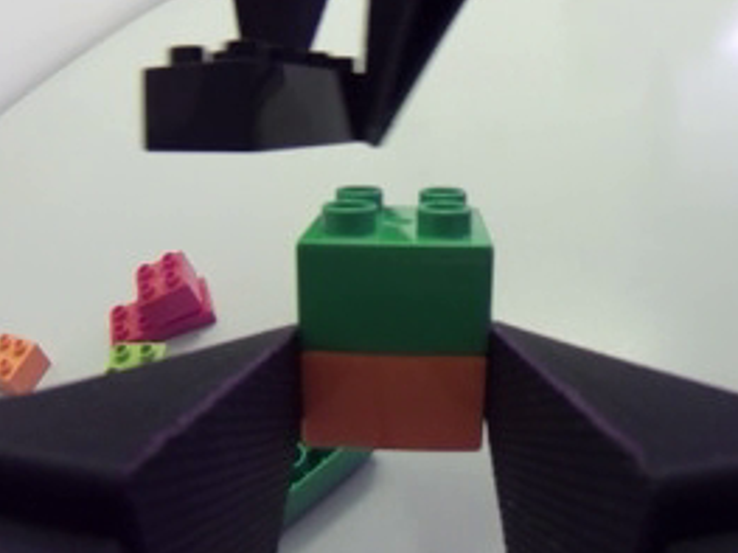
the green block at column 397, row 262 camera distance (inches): 4.0
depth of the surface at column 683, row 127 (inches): 15.5
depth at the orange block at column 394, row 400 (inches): 4.3
